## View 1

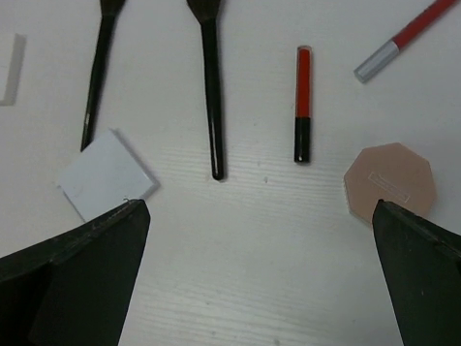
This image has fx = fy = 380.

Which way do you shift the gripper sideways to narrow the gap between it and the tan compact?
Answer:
right
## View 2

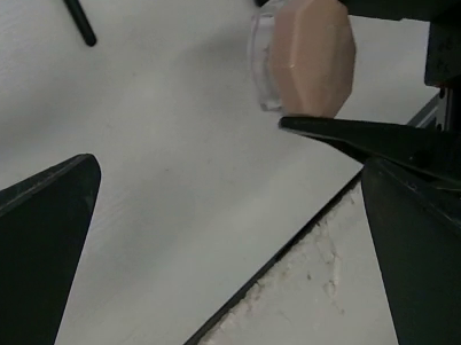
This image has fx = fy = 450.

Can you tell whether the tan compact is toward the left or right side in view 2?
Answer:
right
